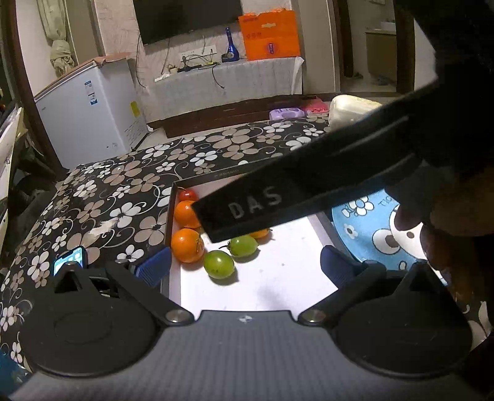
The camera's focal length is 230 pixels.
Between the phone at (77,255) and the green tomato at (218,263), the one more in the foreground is the green tomato.
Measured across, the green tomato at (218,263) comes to 3.2 centimeters.
